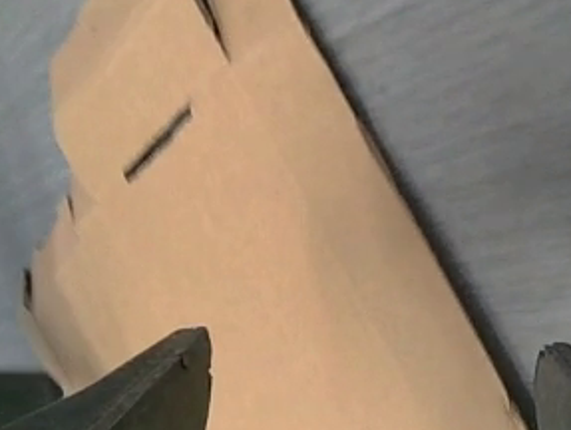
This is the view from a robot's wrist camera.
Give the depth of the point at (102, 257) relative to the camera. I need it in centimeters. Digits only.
27.3
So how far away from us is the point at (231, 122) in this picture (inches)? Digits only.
8.2
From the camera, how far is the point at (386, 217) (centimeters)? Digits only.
18.6
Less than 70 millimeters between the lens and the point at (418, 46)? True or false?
false
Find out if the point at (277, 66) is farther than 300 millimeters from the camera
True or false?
false
